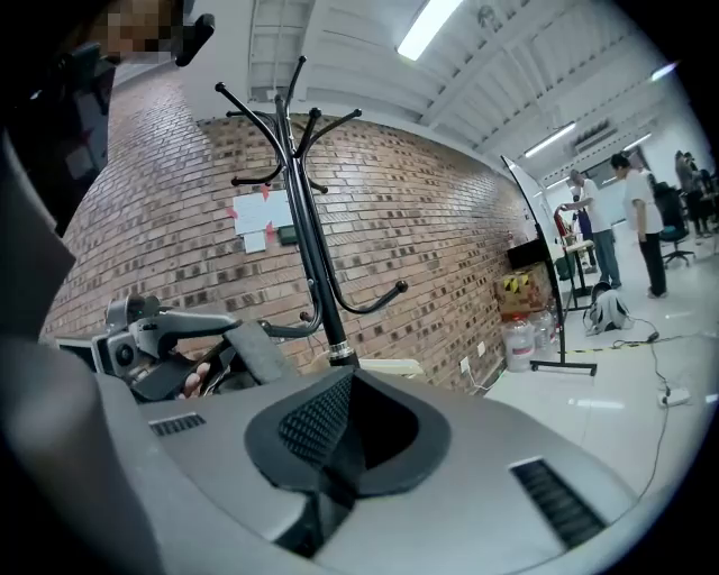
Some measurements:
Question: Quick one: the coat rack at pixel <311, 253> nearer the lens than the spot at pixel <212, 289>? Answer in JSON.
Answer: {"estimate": true}

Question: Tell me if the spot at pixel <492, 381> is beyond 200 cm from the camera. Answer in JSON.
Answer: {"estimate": false}

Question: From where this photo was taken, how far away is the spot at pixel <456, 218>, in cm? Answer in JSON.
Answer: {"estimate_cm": 122.2}

